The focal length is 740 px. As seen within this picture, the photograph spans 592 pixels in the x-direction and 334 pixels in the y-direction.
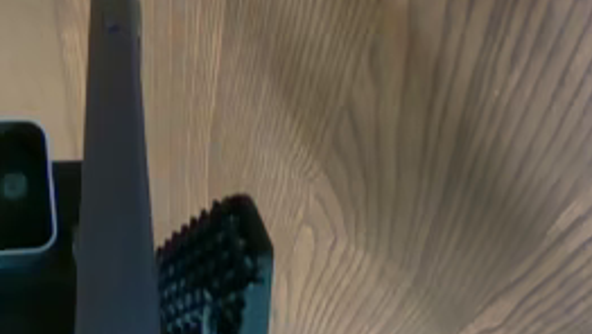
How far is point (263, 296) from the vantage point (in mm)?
138

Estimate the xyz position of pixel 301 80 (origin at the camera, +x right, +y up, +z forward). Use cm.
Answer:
(0.1, 5.1, 43.7)

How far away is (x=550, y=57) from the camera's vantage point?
33.2 cm

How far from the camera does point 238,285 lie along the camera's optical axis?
5.50 inches

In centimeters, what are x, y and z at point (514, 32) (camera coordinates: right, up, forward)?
(8.9, 5.7, 33.3)

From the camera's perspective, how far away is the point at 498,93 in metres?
0.360

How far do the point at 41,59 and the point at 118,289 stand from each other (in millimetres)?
549

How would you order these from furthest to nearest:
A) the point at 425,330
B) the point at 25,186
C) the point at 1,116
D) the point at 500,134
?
the point at 1,116 → the point at 425,330 → the point at 500,134 → the point at 25,186

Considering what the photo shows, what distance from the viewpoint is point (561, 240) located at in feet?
1.297

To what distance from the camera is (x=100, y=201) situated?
3.44 inches

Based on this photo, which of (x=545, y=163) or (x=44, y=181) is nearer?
(x=44, y=181)

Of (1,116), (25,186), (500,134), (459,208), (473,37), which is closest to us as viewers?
(25,186)

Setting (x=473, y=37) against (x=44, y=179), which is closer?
(x=44, y=179)

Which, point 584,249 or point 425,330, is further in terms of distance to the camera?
point 425,330

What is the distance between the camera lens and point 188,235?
0.157 meters

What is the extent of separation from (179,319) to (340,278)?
396mm

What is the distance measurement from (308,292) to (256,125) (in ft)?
0.537

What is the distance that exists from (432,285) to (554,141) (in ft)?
0.516

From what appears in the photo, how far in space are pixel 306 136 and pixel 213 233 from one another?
1.060 ft

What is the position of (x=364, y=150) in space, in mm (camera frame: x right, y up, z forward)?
(37, 10, 442)

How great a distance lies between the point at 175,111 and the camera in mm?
548

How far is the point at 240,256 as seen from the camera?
138 millimetres

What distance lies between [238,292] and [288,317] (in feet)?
1.699
